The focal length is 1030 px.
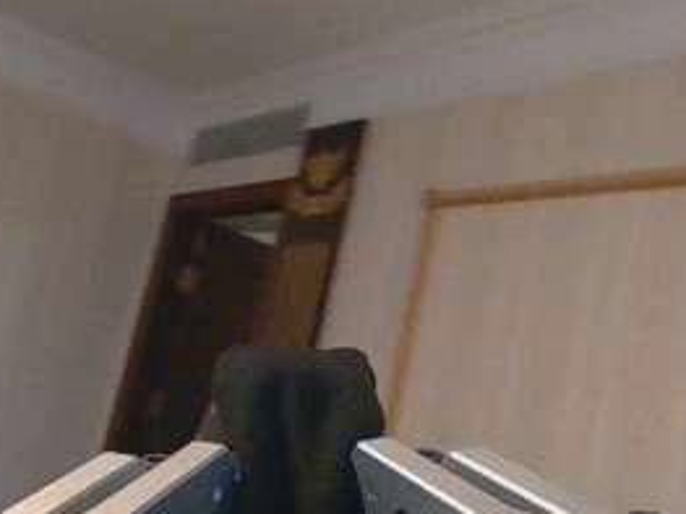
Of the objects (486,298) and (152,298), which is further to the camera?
(152,298)

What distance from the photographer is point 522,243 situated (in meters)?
2.583

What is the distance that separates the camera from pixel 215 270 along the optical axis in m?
3.906

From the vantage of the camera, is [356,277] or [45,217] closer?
[356,277]

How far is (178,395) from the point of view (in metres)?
3.800

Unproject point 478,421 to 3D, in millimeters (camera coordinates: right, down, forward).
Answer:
(313, 386, 2521)

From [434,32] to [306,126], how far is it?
2.054 feet

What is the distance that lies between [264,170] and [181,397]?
0.905 m

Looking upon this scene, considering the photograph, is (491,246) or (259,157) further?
(259,157)

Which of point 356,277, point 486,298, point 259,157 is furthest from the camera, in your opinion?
point 259,157

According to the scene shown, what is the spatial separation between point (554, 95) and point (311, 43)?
95.8 cm

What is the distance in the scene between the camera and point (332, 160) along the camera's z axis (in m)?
3.236

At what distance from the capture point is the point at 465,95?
290.3 cm

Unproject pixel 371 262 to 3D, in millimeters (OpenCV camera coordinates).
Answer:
(76, 12, 3004)

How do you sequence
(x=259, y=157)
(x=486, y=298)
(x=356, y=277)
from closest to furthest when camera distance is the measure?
1. (x=486, y=298)
2. (x=356, y=277)
3. (x=259, y=157)

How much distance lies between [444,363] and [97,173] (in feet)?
5.992

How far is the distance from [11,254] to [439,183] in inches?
66.46

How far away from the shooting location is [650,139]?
2.391 m

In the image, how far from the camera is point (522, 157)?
2.666 m

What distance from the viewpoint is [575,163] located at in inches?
99.74

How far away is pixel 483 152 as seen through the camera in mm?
2780

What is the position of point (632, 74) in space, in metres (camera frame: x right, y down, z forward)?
(0.673, -0.432, 2.488)

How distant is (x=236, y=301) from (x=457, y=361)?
4.408 ft
